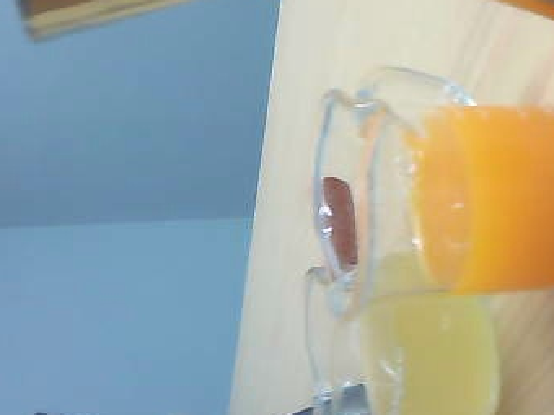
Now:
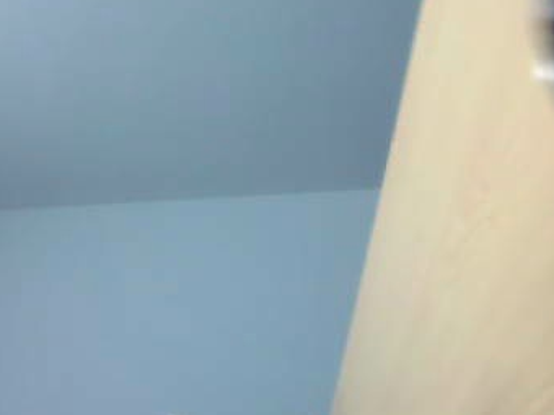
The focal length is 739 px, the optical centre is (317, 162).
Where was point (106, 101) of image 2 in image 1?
[19, 114]
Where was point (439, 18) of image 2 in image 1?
[285, 26]
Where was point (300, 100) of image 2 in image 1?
[220, 119]
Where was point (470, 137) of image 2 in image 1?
[302, 138]
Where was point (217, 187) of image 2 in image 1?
[135, 206]
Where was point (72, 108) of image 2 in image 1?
out of view
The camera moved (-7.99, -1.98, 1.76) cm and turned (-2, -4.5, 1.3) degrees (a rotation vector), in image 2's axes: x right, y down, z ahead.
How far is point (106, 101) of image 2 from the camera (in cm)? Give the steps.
In image 1: (19, 114)
Lens distortion: small
Without the rotation = (19, 114) rotated by (2, 4.5, -1.3) degrees = (83, 96)
Disparity in x = 83 − 106 = -23 px
Pixels from centre = 83 − 317 = -234 px
Depth = (focal length × move right − pixels from centre × move ahead) / disparity = (739 × (-7.99) − (-234) × 1.76) / (-23) = (-5904.61 − (-411.84)) / (-23) = -5492.77 / (-23) = 238.8 cm
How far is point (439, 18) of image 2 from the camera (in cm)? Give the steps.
In image 1: (285, 26)
Lens distortion: small
Without the rotation = (285, 26) rotated by (2, 4.5, -1.3) degrees = (340, -1)
Disparity in x = 340 − 439 = -99 px
Pixels from centre = 340 − 317 = 23 px
Depth = (focal length × move right − pixels from centre × move ahead) / disparity = (739 × (-7.99) − 23 × 1.76) / (-99) = (-5904.61 − 40.48) / (-99) = -5945.09 / (-99) = 60.1 cm
